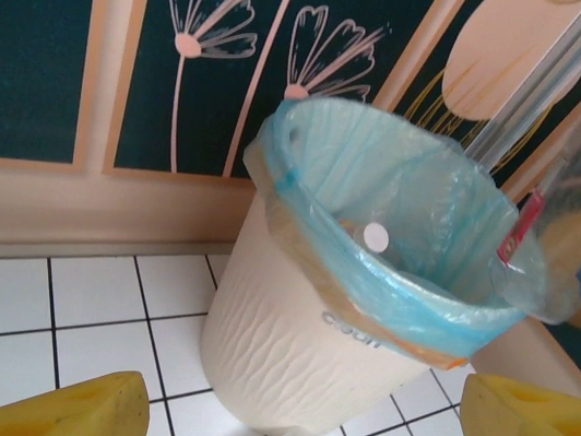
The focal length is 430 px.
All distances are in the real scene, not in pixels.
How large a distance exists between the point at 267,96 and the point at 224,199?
0.17 metres

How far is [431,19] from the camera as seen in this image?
1.723ft

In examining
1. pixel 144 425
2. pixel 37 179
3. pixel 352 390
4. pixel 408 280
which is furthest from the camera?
pixel 37 179

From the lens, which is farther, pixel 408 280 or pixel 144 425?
pixel 408 280

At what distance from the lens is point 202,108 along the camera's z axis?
0.50m

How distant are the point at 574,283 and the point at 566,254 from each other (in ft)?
0.06

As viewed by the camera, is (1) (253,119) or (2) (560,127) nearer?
(1) (253,119)

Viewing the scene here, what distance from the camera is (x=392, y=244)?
51.1cm

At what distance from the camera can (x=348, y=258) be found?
0.28 metres

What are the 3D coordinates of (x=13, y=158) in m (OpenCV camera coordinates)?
(-0.291, -0.062, 0.458)

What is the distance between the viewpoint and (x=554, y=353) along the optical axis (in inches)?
25.60

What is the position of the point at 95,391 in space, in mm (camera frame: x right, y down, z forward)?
(-37, 33, 80)

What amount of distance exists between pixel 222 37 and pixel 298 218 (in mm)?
246

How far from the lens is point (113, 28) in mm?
402

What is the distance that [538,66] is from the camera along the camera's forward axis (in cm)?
65.6

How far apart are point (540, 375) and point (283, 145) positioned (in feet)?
1.98

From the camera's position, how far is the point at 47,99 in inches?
16.81
